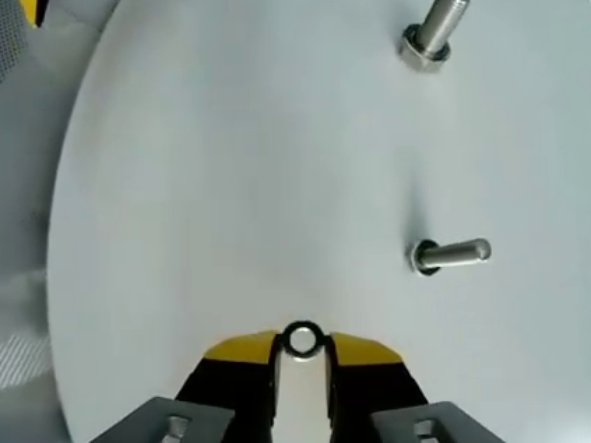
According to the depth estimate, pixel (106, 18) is 7.4 inches from the camera.
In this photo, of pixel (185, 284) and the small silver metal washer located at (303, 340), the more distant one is pixel (185, 284).
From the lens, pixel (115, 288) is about 5.8 inches away.
